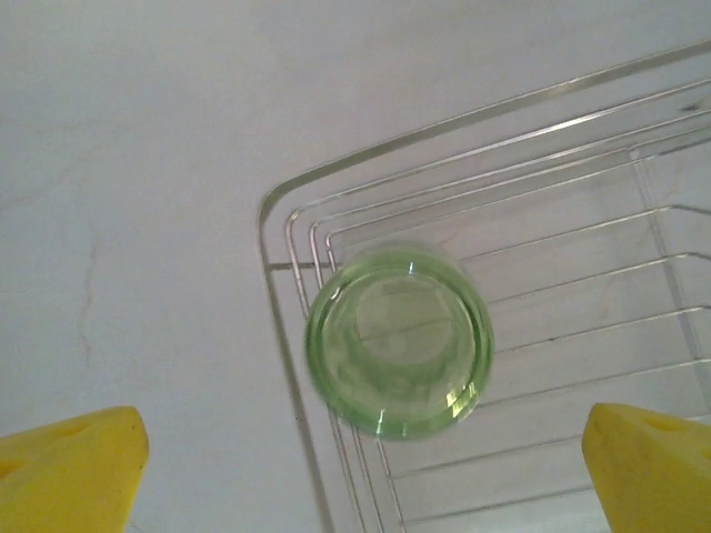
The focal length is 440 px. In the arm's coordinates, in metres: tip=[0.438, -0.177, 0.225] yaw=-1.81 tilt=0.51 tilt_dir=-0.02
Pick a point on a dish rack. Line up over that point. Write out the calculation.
Dish rack: pixel (567, 191)
Going straight down, the gripper lands at: (380, 382)
Error right in the picture ≈ 0.111 m
Error up in the picture ≈ 0.092 m
Picture right, in the arm's axes = (cos(yaw), sin(yaw)) = (cos(-1.81), sin(-1.81)) = (-0.237, -0.972)
Picture up, in the arm's axes = (-sin(yaw), cos(yaw)) = (0.972, -0.237)
Move = error right × picture right + error up × picture up = 0.111 × (-0.237, -0.972) + 0.092 × (0.972, -0.237) = (0.063, -0.130) m
New position = tip + move = (0.438, -0.177) + (0.063, -0.130) = (0.501, -0.307) m
Distance to move = √(0.063² + (-0.130)²) = 0.144 m
Lined up already (within 0.02 m)? 0.144 ≥ 0.02, so no
